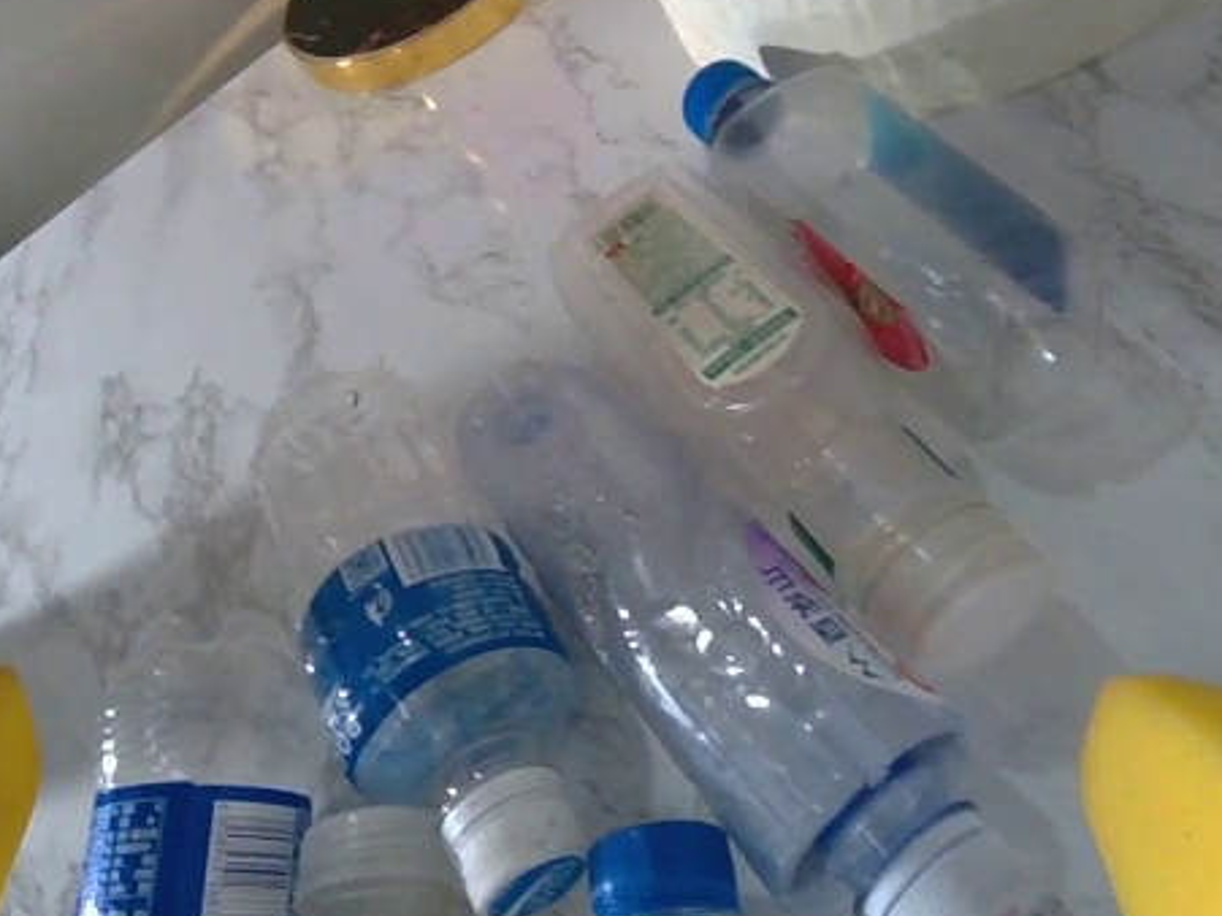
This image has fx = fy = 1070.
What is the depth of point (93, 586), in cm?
40.3
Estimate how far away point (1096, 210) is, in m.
0.324
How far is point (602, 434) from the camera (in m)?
0.285
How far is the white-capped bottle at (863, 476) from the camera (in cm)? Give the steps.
True size: about 16.2 cm
Endpoints: (596, 206), (1016, 630)
Size in the image = sqrt((1016 - 596)^2 + (630 - 206)^2) = 597 px
Distance = focal length * true size / size in the image = 1070 * 16.2 / 597 = 29.0 cm
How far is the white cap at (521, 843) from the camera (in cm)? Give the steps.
True size: about 2.8 cm
Endpoints: (459, 869), (574, 822)
Size in the image = sqrt((574 - 459)^2 + (869 - 822)^2) = 124 px
Distance = focal length * true size / size in the image = 1070 * 2.8 / 124 = 24.2 cm
